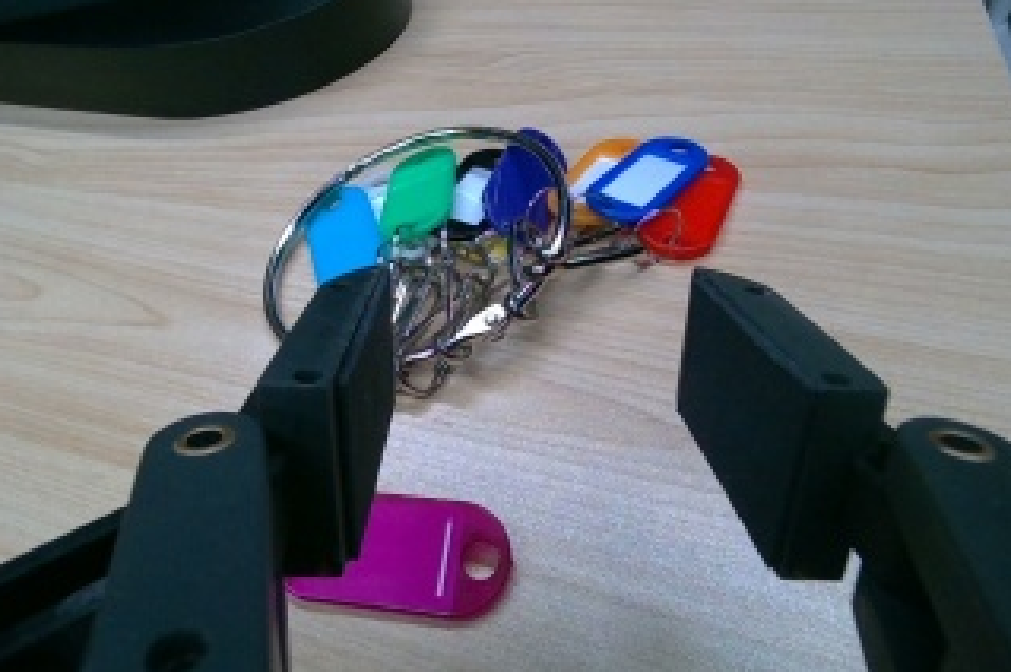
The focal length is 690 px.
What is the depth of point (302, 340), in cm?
8.3
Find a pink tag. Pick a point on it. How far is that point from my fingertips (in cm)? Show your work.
Where the fingertips would meet: pixel (538, 338), depth: about 11.2 cm
Pink tag: pixel (432, 568), depth: about 12.9 cm
Forward = object depth - fingertip depth = 12.9 - 11.2 = 1.7 cm
Right of the fingertips: about -1.8 cm
Down from the fingertips: about 4.4 cm
Straight-line distance = sqrt(forward^2 + right^2 + down^2) = sqrt(1.7^2 + (-1.8)^2 + 4.4^2) = 5.0 cm
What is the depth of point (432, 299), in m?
0.171
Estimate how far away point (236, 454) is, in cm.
6.7
